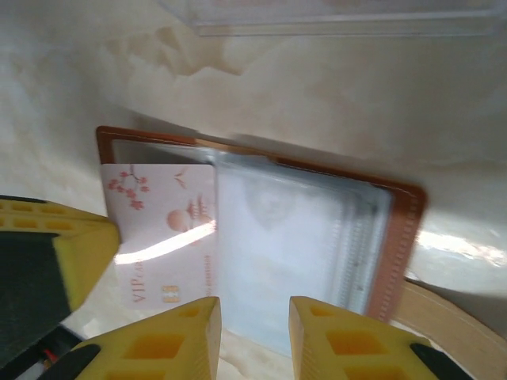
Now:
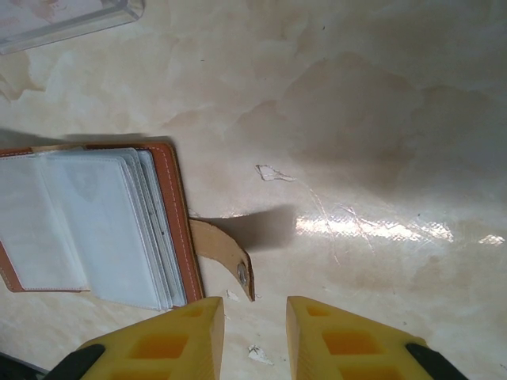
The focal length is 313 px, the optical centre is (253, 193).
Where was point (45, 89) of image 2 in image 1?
[242, 73]
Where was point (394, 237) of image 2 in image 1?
out of view
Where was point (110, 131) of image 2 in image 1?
[328, 149]
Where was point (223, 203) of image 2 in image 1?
[471, 278]
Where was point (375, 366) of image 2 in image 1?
on the gripper
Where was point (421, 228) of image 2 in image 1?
out of view
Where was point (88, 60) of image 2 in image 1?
[337, 53]
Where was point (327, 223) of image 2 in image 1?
out of view
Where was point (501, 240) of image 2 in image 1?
out of view
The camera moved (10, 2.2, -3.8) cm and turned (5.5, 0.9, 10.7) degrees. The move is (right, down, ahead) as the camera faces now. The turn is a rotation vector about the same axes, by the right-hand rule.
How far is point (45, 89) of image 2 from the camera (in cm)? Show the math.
Same point in image 1: (242, 73)
Lens distortion: small
Corrected for the turn = (242, 73) rotated by (-5.5, -0.9, -10.7) degrees = (219, 110)
Disparity in x = 219 - 45 = 174 px
Pixels from centre = 219 - 253 = -34 px
Depth = (focal length * move right - pixels from centre * move ahead) / disparity = (313 * 10 - (-34) * (-3.8)) / 174 = (3130 - 129.2) / 174 = 3000.8 / 174 = 17.2 cm
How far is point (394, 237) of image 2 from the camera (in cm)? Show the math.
Same point in image 1: out of view, so can't triangulate
Depth by eye ~ 12.5 cm
